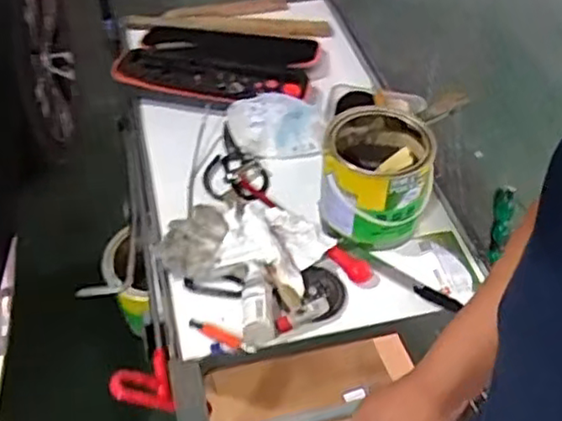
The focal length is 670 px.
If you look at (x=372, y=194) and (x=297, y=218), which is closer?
(x=372, y=194)

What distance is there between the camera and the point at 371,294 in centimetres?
94.9

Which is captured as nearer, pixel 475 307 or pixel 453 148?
pixel 475 307

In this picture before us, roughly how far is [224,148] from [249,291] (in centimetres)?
35.4

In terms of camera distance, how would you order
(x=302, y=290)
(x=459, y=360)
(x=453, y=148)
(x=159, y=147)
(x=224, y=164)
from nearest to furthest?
1. (x=459, y=360)
2. (x=302, y=290)
3. (x=224, y=164)
4. (x=159, y=147)
5. (x=453, y=148)

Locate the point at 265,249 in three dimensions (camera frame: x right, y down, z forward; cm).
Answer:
(-2.1, 5.5, 94.9)

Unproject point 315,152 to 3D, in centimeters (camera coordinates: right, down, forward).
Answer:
(5.9, -10.0, 115.3)

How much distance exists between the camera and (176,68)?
48.92 inches

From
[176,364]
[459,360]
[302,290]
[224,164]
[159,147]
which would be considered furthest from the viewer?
[159,147]

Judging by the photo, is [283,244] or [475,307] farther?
[283,244]

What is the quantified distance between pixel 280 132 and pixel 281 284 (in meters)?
0.309

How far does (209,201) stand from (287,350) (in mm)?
286

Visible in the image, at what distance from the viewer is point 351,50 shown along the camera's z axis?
1.400 m

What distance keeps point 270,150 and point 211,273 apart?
28.2cm

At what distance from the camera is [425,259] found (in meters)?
0.995

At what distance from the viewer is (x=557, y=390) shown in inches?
11.73

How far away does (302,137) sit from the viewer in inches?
45.15

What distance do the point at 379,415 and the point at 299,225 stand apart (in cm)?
45.2

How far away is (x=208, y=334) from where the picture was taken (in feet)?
2.899

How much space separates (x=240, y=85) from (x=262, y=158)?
0.538ft

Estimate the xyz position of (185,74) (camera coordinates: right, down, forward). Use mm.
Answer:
(-175, -250, 1230)

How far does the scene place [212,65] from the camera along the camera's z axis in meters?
1.222

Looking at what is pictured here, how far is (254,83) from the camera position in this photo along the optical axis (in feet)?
4.016
